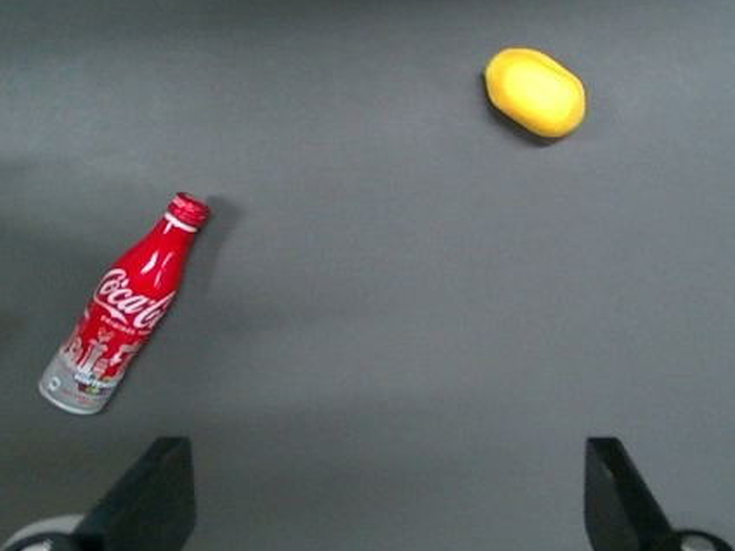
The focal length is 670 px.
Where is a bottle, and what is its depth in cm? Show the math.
Pixel: (132, 297)
Edges: (61, 407), (196, 199)
Apparent size = √((196 - 61)² + (407 - 199)²) = 248 px
Physical size ≈ 19.6 cm
Distance = focal length · physical size / apparent size = 670 · 19.6 / 248 = 53.0 cm
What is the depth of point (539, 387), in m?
0.556
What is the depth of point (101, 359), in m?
0.518
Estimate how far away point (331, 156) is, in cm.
55.5
